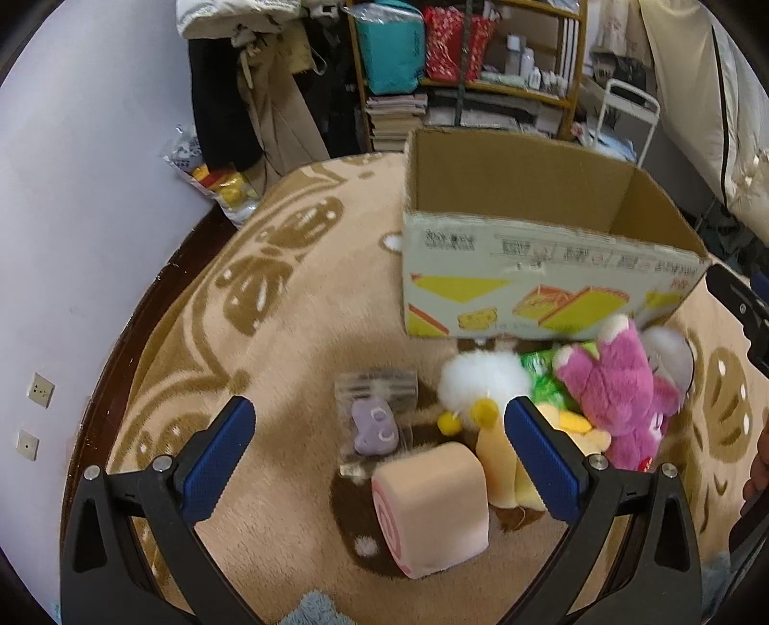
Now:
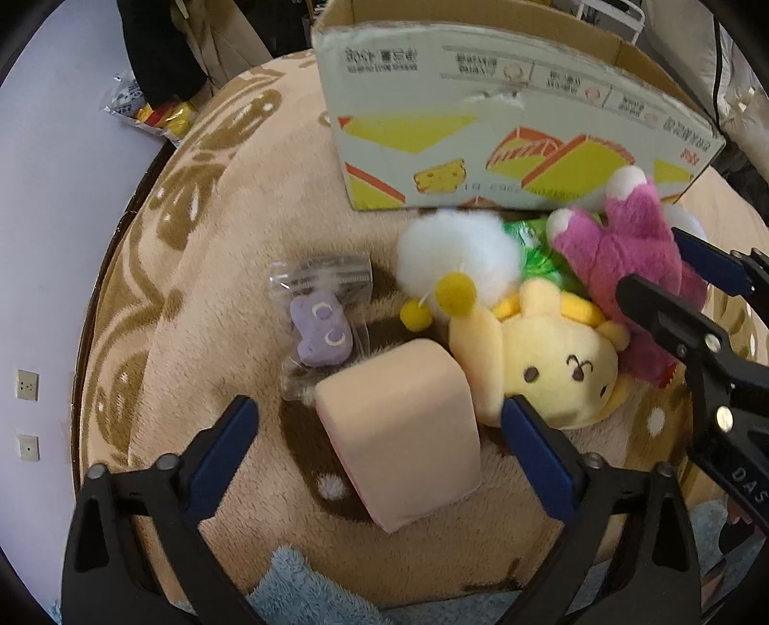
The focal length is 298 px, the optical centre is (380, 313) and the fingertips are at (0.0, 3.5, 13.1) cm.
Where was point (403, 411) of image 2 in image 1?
[440, 492]
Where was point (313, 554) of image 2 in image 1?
[339, 599]
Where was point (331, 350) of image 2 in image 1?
[382, 444]
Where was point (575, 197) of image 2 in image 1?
[580, 329]
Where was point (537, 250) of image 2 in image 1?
[545, 376]
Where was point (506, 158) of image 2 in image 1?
[528, 306]
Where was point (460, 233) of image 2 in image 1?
[488, 369]
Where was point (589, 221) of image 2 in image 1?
[584, 357]
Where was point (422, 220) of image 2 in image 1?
[462, 355]
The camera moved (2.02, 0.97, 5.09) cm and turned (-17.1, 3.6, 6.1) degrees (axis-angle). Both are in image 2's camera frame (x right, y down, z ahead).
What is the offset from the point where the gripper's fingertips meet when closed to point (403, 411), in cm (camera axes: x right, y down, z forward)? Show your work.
Match in image 1: (440, 492)
Lens distortion: too large to triangulate
Depth by eye: about 9.3 cm
Right of the camera: about 0.7 cm
Down from the camera: about 3.2 cm
Offset = (right, down, depth) - fingertips = (0.7, 3.2, 9.3) - (0.0, 3.5, 13.1) = (0.7, -0.3, -3.8) cm
Between the fingers? maybe
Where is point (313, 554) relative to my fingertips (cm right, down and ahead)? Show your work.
Match in image 1: (339, 599)
Lens distortion: too large to triangulate
Depth by eye: about 13.0 cm
Right of the camera: about -4.0 cm
Down from the camera: about 14.3 cm
Offset = (right, down, depth) - fingertips = (-4.0, 14.3, 13.0) - (0.0, 3.5, 13.1) = (-4.0, 10.8, -0.1) cm
Between the fingers? no
